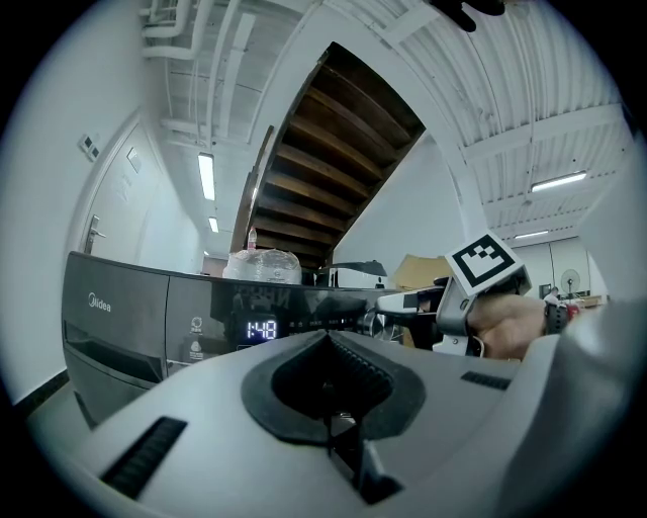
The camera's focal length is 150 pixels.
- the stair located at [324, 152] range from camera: 1.31 metres.
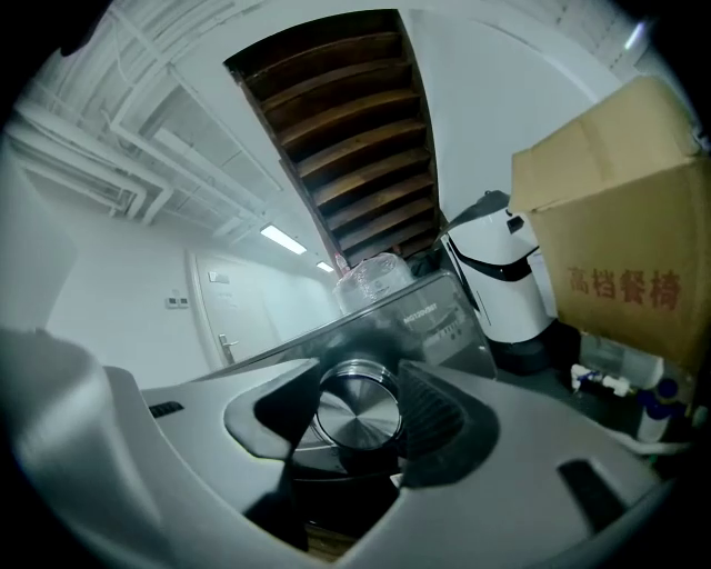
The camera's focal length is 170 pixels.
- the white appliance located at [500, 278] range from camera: 0.76 metres.
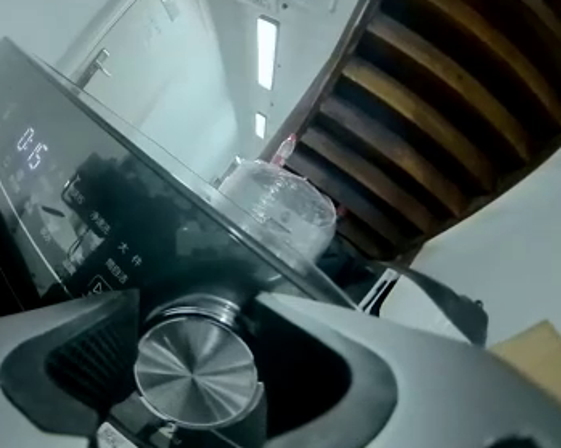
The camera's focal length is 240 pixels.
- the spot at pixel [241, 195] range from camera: 1.02 metres.
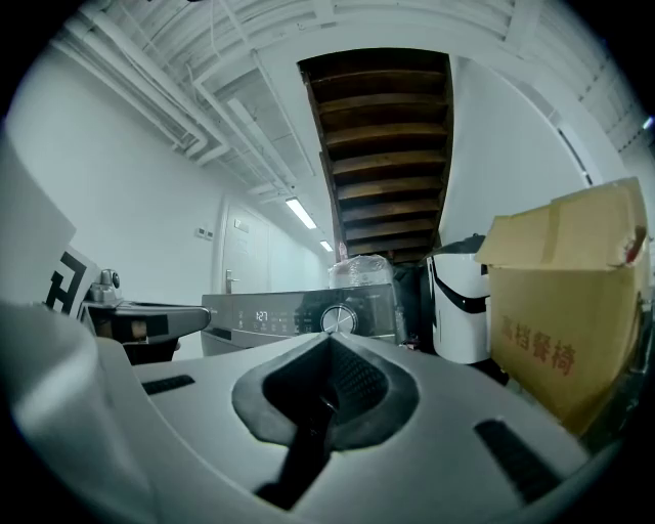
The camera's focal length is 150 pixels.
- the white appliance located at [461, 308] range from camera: 0.81 metres.
